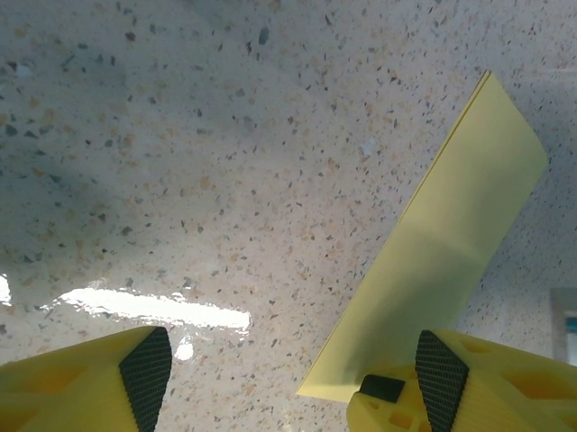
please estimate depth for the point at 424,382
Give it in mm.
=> It's roughly 89 millimetres from the lens.
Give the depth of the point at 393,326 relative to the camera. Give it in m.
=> Close to 0.20 metres.
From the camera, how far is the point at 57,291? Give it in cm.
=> I'd say 11 centimetres.
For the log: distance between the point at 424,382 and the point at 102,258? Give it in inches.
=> It comes to 4 inches.
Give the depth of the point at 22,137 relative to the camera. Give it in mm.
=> I'd say 92 millimetres.
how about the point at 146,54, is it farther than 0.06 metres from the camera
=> yes
